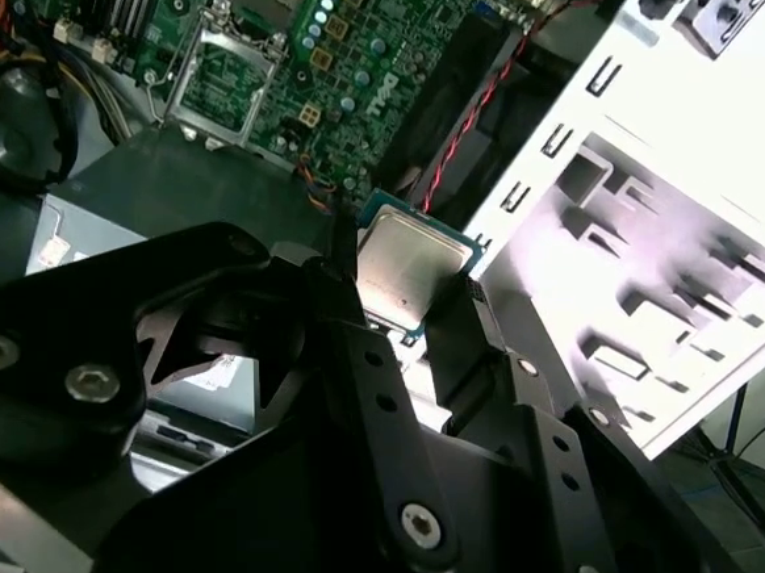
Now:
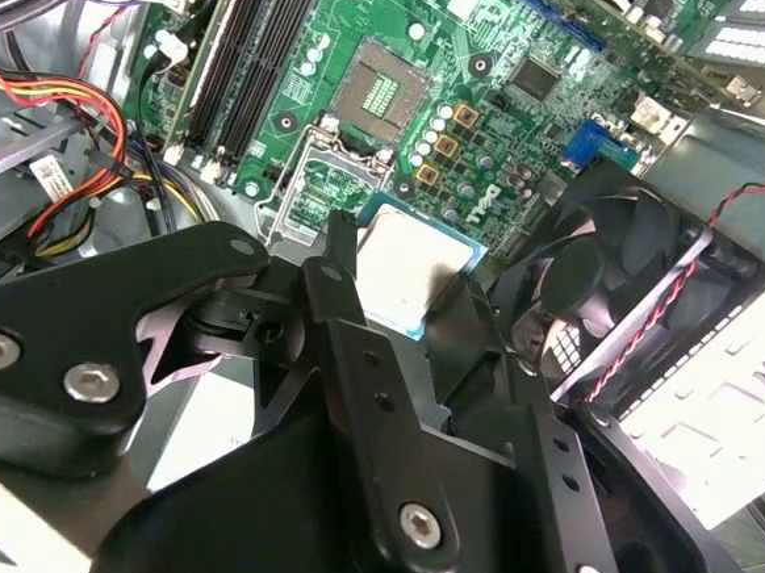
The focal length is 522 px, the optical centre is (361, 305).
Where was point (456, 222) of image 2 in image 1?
[355, 113]
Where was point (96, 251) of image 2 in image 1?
[6, 149]
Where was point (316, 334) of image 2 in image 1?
on the gripper
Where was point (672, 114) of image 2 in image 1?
out of view
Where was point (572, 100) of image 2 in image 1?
out of view
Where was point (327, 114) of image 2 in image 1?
out of view
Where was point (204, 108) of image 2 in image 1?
out of view
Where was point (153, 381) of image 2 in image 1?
on the gripper
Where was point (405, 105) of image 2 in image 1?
out of view
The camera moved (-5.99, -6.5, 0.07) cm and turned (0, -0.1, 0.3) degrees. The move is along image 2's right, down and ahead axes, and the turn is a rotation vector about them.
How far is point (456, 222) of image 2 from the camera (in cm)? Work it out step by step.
Same point in image 1: (355, 113)
Lens distortion: small
Corrected for the turn = (355, 113) rotated by (0, 0.1, -0.3) degrees = (355, 113)
Shift in y = 113 - 222 = -109 px
Pixels from centre = 113 - 305 = -192 px
Depth = (focal length * move down - pixels from centre * move ahead) / shift = (522 * (-6.5) - (-192) * 0.07) / (-109) = (-3393 - (-13.44)) / (-109) = -3379.56 / (-109) = 31.0 cm
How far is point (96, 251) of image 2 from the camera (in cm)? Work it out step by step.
Same point in image 1: (6, 149)
Lens distortion: small
Corrected for the turn = (6, 149) rotated by (0, 0.1, -0.3) degrees = (7, 151)
Shift in y = 151 - 251 = -100 px
Pixels from centre = 151 - 305 = -154 px
Depth = (focal length * move down - pixels from centre * move ahead) / shift = (522 * (-6.5) - (-154) * 0.07) / (-100) = (-3393 - (-10.78)) / (-100) = -3382.22 / (-100) = 33.8 cm
